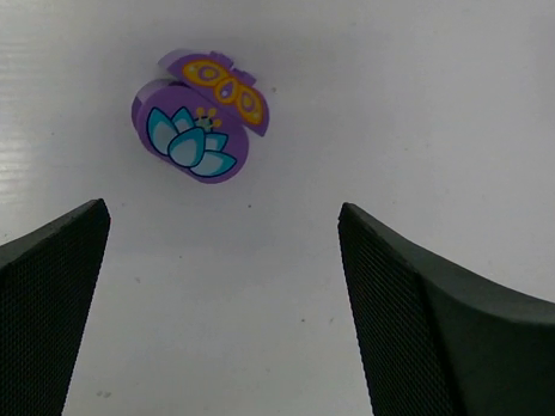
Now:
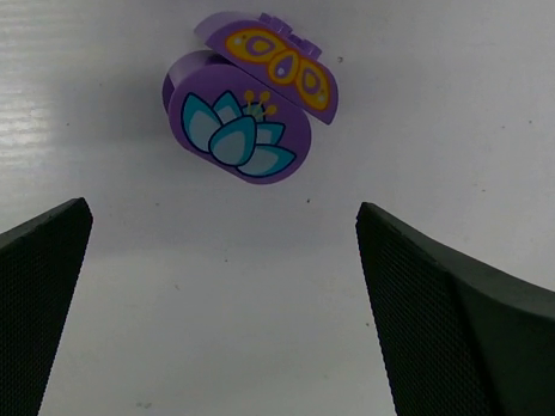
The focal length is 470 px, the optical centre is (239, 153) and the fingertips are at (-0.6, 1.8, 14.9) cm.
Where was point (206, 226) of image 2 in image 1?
[164, 225]
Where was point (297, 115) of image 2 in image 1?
[238, 128]
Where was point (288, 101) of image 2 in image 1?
[230, 116]
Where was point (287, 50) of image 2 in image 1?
[229, 77]
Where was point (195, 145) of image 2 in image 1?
[157, 149]
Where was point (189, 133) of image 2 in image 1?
[153, 139]
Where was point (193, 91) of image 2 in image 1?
[156, 106]
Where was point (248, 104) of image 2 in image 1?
[199, 118]
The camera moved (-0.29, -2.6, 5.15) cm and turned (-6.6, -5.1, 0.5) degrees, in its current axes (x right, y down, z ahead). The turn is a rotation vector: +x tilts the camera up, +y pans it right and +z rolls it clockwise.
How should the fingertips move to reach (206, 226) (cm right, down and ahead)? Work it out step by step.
In image 1: (164, 225)
Lens distortion: small
With the camera's turn undone = (164, 225) rotated by (6.6, 5.1, -0.5) degrees = (207, 170)
Parallax in y = 170 - 226 = -56 px
Pixels from centre = 170 - 153 = 17 px
Depth = (focal length * move down - pixels from centre * move ahead) / parallax = (470 * (-2.6) - 17 * 5.15) / (-56) = (-1222 - 87.55) / (-56) = -1309.55 / (-56) = 23.4 cm
Right of the camera = (x - centre x) * depth / focal length = (206 - 239) * 23.4 / 470 = -1.6 cm
Down from the camera = (y - centre y) * depth / focal length = (226 - 153) * 23.4 / 470 = 3.6 cm
From the fingertips = (right, down, depth) - fingertips = (-1.6, 3.6, 23.4) - (-0.6, 1.8, 14.9) = (-1.0, 1.8, 8.5) cm
Between the fingers? no
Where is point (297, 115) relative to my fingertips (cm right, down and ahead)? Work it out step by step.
In image 1: (238, 128)
Lens distortion: small
With the camera's turn undone = (238, 128) rotated by (6.6, 5.1, -0.5) degrees = (280, 73)
Parallax in y = 73 - 115 = -42 px
Pixels from centre = 73 - 153 = -80 px
Depth = (focal length * move down - pixels from centre * move ahead) / parallax = (470 * (-2.6) - (-80) * 5.15) / (-42) = (-1222 - (-412)) / (-42) = -810 / (-42) = 19.3 cm
Right of the camera = (x - centre x) * depth / focal length = (297 - 239) * 19.3 / 470 = 2.4 cm
Down from the camera = (y - centre y) * depth / focal length = (115 - 153) * 19.3 / 470 = -1.6 cm
From the fingertips = (right, down, depth) - fingertips = (2.4, -1.6, 19.3) - (-0.6, 1.8, 14.9) = (3.0, -3.4, 4.4) cm
Between the fingers? no
